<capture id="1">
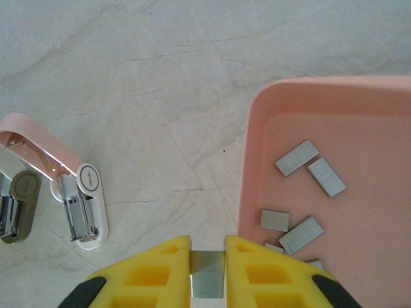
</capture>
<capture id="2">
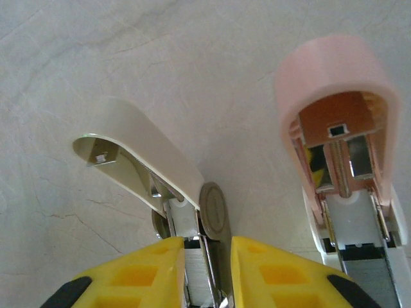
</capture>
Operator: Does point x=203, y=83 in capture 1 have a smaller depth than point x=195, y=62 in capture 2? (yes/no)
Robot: No.
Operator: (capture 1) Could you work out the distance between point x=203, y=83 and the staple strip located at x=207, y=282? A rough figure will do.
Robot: 15cm.
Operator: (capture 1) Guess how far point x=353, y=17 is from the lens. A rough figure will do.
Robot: 18cm.
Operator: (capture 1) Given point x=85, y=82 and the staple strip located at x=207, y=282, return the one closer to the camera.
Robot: The staple strip located at x=207, y=282.
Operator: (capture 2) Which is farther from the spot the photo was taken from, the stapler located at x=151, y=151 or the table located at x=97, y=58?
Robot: The table.
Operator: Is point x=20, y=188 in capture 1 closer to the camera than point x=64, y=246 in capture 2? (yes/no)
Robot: No.
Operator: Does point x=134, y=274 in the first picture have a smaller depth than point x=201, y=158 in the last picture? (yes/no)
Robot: Yes.
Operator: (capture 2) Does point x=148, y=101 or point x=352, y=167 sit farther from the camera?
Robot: Point x=148, y=101.
